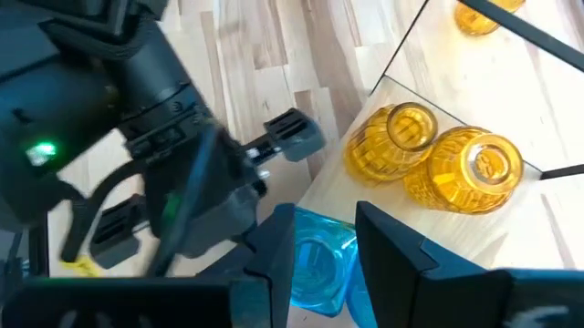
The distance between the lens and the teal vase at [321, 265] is 20.1 centimetres.
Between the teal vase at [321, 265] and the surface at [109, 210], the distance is 16.5 centimetres.
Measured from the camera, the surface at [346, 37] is 39.0 centimetres away.
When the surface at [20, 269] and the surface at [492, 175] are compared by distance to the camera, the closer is the surface at [492, 175].
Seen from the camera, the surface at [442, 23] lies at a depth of 39.4 centimetres.
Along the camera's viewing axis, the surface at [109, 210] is 22.4 centimetres out.
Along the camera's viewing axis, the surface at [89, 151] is 36.2 centimetres out.
